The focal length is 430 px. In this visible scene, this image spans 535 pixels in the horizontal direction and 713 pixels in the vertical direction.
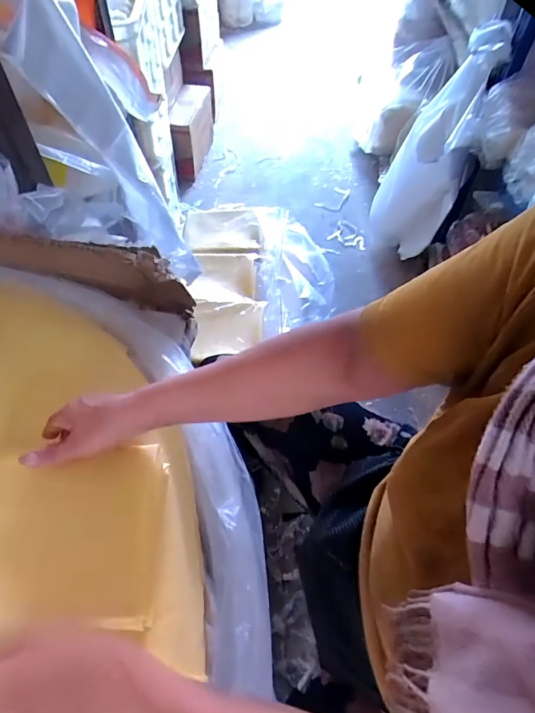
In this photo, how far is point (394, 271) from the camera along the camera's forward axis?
140.5cm

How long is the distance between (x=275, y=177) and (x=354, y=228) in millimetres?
382

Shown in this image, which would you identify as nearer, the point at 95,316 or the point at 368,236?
the point at 95,316

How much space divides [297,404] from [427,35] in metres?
1.710

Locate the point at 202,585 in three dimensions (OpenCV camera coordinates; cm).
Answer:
(-6.9, 24.2, 45.0)

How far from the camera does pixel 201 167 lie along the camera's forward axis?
1.723 m

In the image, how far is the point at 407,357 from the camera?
0.339 m

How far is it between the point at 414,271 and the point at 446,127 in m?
0.495

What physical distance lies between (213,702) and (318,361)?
268mm

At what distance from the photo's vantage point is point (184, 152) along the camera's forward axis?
159.0cm

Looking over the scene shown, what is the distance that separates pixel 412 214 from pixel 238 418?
110.1 centimetres

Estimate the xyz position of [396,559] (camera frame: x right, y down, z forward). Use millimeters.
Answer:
(109, 171, 360)

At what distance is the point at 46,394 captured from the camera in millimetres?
554

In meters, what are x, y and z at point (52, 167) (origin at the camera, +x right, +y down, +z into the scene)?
(-0.304, -0.267, 0.602)

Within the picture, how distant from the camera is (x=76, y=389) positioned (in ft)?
1.847

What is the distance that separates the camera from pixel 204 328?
0.843m

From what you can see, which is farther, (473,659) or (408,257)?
(408,257)

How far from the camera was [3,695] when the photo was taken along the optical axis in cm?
27.8

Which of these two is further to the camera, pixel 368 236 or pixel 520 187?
pixel 368 236

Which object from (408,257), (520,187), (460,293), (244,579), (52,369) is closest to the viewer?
(460,293)

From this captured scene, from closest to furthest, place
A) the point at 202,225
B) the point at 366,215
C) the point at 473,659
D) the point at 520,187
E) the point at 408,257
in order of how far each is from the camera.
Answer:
1. the point at 473,659
2. the point at 520,187
3. the point at 202,225
4. the point at 408,257
5. the point at 366,215

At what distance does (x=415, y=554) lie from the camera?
1.134 feet

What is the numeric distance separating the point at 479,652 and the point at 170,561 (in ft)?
1.051
